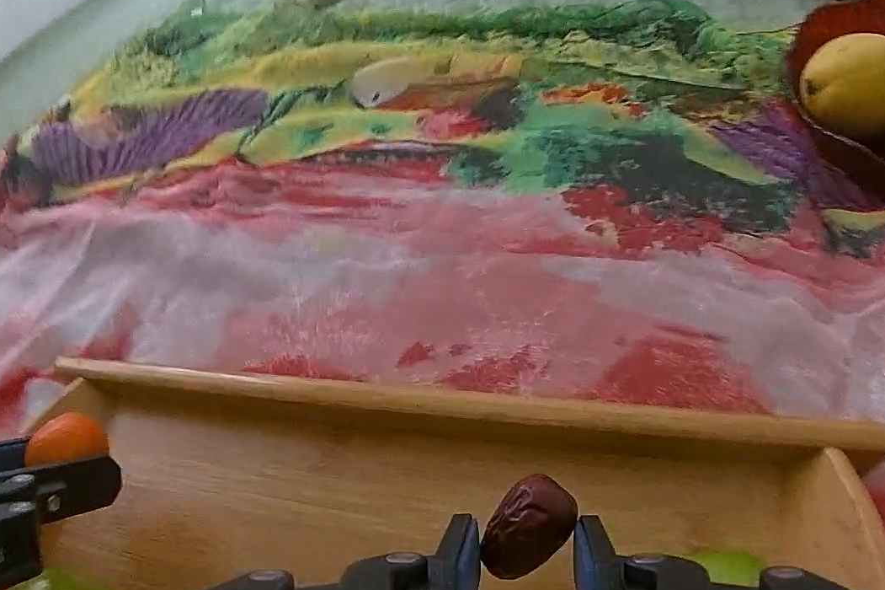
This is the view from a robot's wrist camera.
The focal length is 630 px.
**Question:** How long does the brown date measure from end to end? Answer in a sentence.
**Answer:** The longest visible dimension of the brown date is 0.026m.

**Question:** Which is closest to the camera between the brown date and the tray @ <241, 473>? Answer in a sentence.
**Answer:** Of the brown date and the tray @ <241, 473>, the one in front from the camera's view is the brown date.

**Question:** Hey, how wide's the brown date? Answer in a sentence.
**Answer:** For the brown date, the width is 0.017m.

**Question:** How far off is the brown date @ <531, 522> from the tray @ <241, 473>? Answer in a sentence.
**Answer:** The direct distance between the tray @ <241, 473> and the brown date @ <531, 522> works out to 0.145m.

